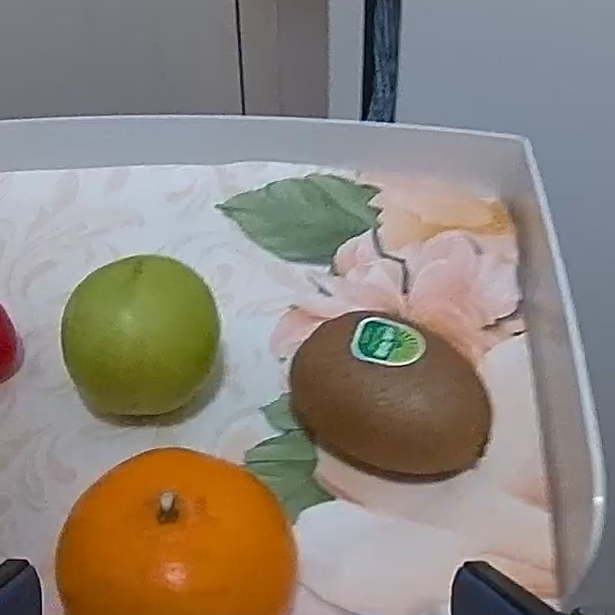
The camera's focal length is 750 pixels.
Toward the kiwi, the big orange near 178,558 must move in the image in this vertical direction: up.
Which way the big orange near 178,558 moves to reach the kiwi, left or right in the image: right.
